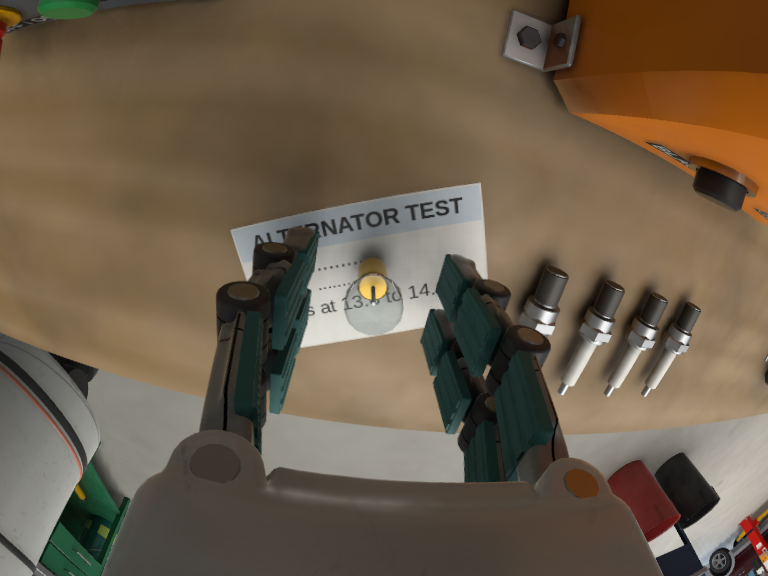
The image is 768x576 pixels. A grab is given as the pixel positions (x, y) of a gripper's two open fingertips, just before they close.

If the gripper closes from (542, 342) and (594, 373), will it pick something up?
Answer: Yes

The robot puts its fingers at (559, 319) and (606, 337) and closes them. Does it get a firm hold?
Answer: Yes

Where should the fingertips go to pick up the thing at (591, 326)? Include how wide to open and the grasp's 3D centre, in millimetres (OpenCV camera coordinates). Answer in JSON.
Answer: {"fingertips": [[541, 341], [612, 343]], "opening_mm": 60, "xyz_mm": [126, 35, 210]}

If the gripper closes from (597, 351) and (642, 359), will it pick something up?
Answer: Yes

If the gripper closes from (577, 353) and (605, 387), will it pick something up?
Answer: No

